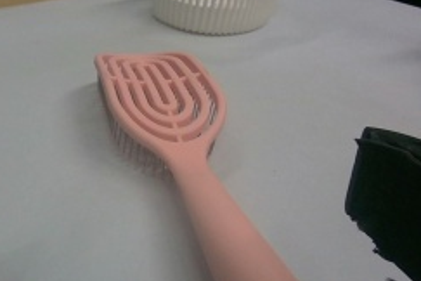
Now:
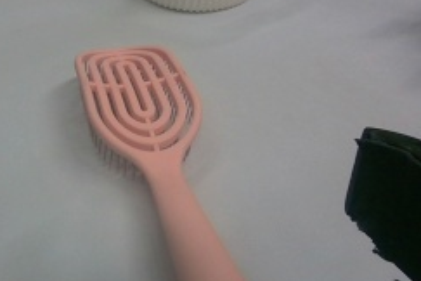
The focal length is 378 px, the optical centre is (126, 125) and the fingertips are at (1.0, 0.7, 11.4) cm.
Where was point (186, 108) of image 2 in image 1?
[209, 104]
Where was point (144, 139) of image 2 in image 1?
[167, 130]
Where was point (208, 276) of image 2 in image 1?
[244, 257]
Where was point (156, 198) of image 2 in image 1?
[181, 186]
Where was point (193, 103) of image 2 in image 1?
[216, 99]
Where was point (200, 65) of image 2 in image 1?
[218, 77]
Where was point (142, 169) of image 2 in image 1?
[165, 158]
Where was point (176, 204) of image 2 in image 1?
[203, 190]
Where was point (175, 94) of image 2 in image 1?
[198, 91]
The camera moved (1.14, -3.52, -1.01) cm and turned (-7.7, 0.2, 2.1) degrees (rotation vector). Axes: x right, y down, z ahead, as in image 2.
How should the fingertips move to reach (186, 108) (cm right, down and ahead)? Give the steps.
Same point in image 1: (209, 104)
Lens distortion: small
With the camera's turn undone = (209, 104) rotated by (7.7, -0.2, -2.1) degrees = (207, 49)
Disparity in y = 49 - 108 = -59 px
Pixels from centre = 49 - 125 = -76 px
Depth = (focal length * move down - pixels from centre * move ahead) / disparity = (378 * (-3.52) - (-76) * (-1.01)) / (-59) = (-1330.56 - 76.76) / (-59) = -1407.32 / (-59) = 23.9 cm
Right of the camera = (x - centre x) * depth / focal length = (186 - 126) * 23.9 / 378 = 3.8 cm
Down from the camera = (y - centre y) * depth / focal length = (108 - 125) * 23.9 / 378 = -1.1 cm
From the fingertips = (right, down, depth) - fingertips = (3.8, -1.1, 23.9) - (1.0, 0.7, 11.4) = (2.8, -1.8, 12.5) cm
Would the fingertips close on that exact spot? no
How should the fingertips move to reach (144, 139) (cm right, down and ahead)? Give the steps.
Same point in image 1: (167, 130)
Lens distortion: small
With the camera's turn undone = (167, 130) rotated by (7.7, -0.2, -2.1) degrees = (165, 77)
Disparity in y = 77 - 139 = -62 px
Pixels from centre = 77 - 125 = -48 px
Depth = (focal length * move down - pixels from centre * move ahead) / disparity = (378 * (-3.52) - (-48) * (-1.01)) / (-62) = (-1330.56 - 48.48) / (-62) = -1379.04 / (-62) = 22.2 cm
Right of the camera = (x - centre x) * depth / focal length = (144 - 126) * 22.2 / 378 = 1.1 cm
Down from the camera = (y - centre y) * depth / focal length = (139 - 125) * 22.2 / 378 = 0.8 cm
From the fingertips = (right, down, depth) - fingertips = (1.1, 0.8, 22.2) - (1.0, 0.7, 11.4) = (0.1, 0.1, 10.8) cm
Would the fingertips close on that exact spot? no
